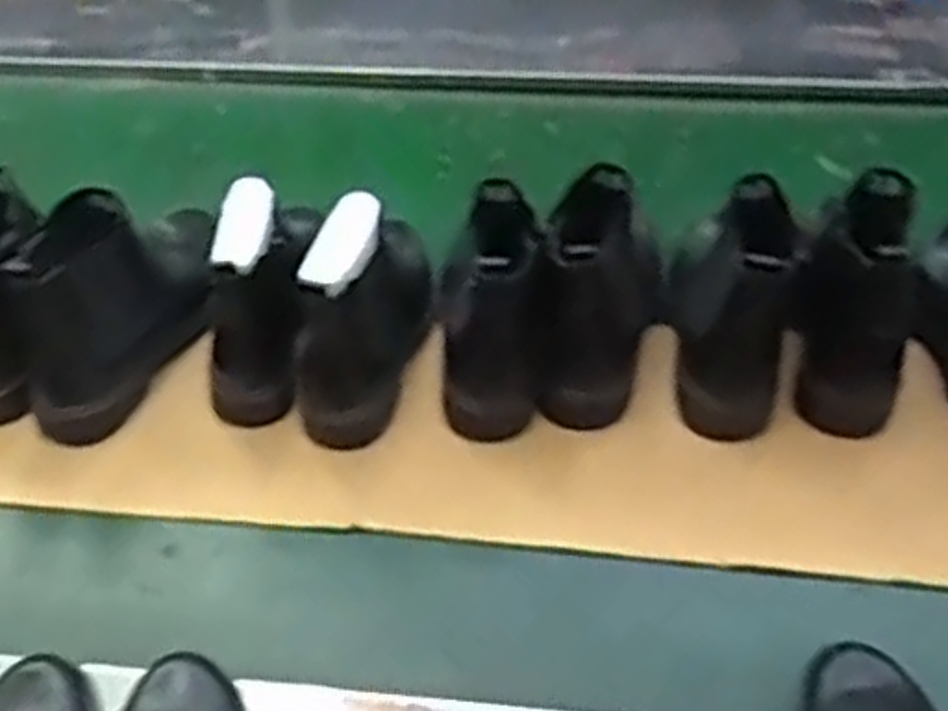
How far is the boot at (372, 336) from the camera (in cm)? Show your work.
Endpoints: (367, 191), (361, 449)
Actual size ≈ 21.1 cm
Apparent size = √((367 − 361)² + (449 − 191)²) = 258 px
Focal length ≈ 1190 px
Depth = focal length × actual size ÷ apparent size = 1190 × 21.1 ÷ 258 = 97.3 cm
